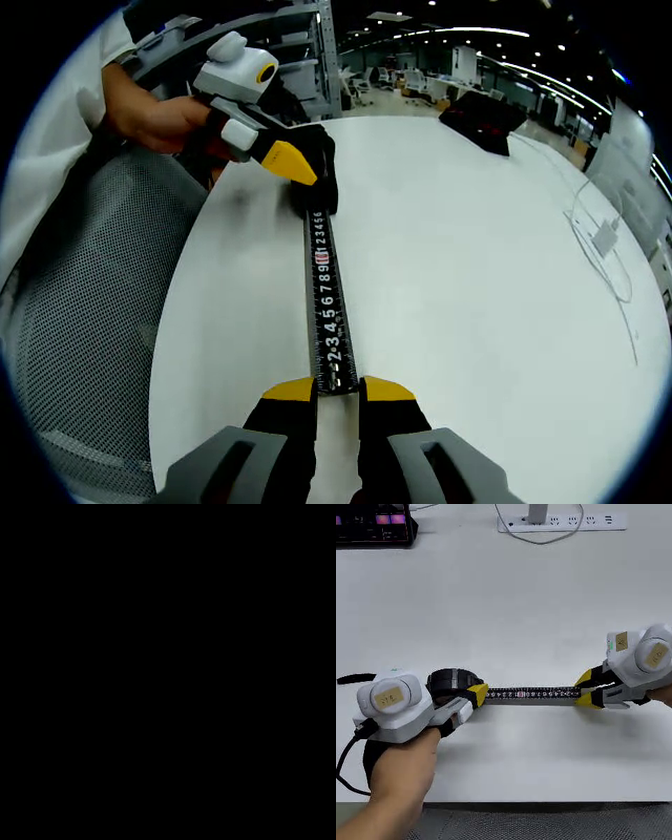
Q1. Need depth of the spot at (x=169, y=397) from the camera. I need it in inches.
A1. 4.7

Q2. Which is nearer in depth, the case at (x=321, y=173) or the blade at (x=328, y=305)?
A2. blade

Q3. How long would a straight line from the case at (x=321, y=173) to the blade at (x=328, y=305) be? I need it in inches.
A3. 5.1

